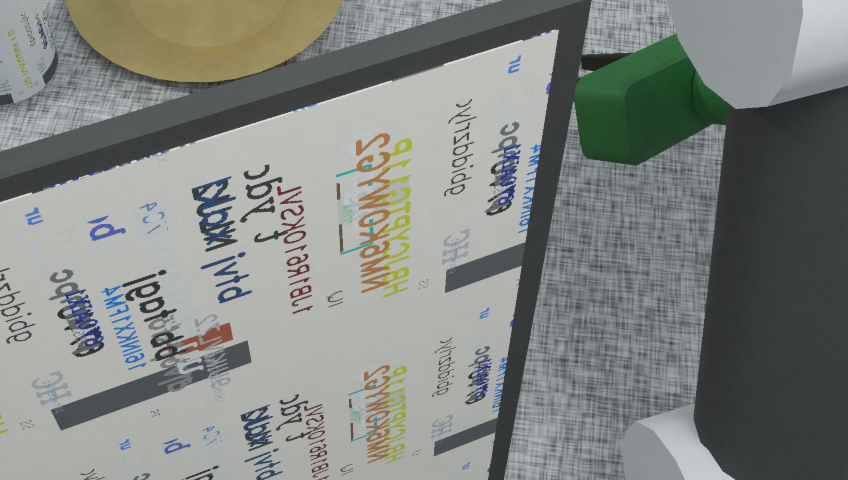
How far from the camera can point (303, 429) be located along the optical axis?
460 millimetres

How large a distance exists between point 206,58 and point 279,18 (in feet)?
0.21

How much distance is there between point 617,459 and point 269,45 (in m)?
0.38

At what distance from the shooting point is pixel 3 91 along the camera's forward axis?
0.86 meters

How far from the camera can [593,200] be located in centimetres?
84.6

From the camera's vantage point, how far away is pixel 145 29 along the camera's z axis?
917 mm

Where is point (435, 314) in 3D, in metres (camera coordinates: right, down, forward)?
(0.004, 0.025, 0.432)

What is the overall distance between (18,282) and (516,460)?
45.8cm

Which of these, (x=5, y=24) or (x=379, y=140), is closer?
(x=379, y=140)

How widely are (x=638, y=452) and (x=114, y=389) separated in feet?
0.95

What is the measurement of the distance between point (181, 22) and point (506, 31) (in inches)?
24.97

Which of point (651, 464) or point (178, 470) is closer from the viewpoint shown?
point (178, 470)

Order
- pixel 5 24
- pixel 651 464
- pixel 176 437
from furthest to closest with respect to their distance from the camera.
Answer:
pixel 5 24, pixel 651 464, pixel 176 437

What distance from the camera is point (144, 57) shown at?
35.07 inches

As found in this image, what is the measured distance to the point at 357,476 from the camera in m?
0.51

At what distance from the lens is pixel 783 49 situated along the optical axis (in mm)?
371

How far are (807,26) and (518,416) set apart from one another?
0.43m

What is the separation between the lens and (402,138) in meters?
0.34

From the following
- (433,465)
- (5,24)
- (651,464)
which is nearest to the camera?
(433,465)

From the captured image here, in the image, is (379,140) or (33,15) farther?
(33,15)

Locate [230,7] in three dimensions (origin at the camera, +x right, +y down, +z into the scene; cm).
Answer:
(-14.1, -17.0, 93.1)

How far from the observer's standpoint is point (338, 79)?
0.32 metres

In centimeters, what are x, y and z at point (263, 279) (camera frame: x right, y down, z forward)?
(-4.7, 1.2, 37.2)
